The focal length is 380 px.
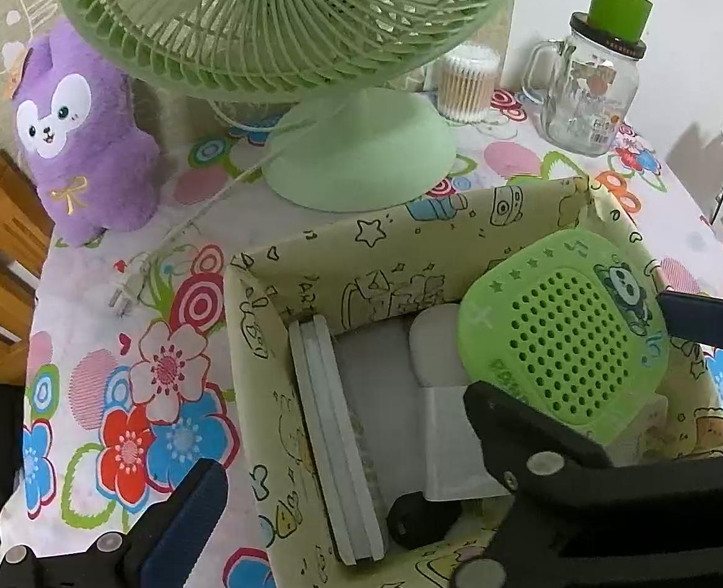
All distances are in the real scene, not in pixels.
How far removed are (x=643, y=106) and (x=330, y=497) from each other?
0.69 m

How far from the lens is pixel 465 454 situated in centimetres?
16.4

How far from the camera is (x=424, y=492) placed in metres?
0.17

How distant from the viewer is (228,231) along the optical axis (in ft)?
0.97

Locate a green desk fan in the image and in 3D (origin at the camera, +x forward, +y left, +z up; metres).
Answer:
(360,152), at (0.299, 0.001, 0.117)

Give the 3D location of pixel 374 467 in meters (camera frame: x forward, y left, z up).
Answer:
(0.186, -0.007, -0.091)

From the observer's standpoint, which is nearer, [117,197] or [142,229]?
[117,197]

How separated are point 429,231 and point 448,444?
10.0 cm

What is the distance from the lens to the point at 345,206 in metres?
0.29

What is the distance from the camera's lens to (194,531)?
81 millimetres

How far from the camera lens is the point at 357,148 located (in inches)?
11.83

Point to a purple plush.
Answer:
(82, 134)

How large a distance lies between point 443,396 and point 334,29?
18.2 cm

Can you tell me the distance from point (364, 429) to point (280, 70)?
0.19m

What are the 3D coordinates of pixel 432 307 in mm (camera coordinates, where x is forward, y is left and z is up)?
(219, -41, -8)

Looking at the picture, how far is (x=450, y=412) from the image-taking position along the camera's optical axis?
6.98 inches

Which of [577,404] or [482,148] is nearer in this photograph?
[577,404]

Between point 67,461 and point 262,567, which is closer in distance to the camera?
point 262,567

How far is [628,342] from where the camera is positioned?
0.11 meters

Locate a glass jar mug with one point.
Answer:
(590,90)
